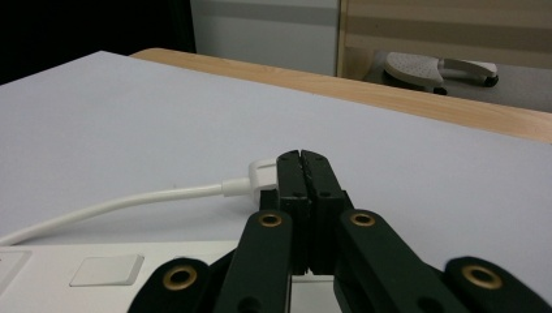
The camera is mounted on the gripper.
Operator: Does the plug located at (262, 175) or the point at (281, 121) sit farther from the camera?
Robot: point at (281, 121)
Operator: Between the point at (22, 68) and the point at (120, 265), which is further from where the shot was taken?
Robot: point at (22, 68)
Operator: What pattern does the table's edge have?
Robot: The table's edge has a light wood-grain look.
Operator: what depth is the point at (205, 148) at
In inches, please.
Robot: 9.5
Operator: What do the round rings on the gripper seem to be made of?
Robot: Brass-coloured metal
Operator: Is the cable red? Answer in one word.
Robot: No
Operator: does the camera sit more than 40 inches from the point at (418, 68)
Robot: yes
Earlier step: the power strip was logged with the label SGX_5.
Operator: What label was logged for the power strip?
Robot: The power strip was logged with the label SGX_5.
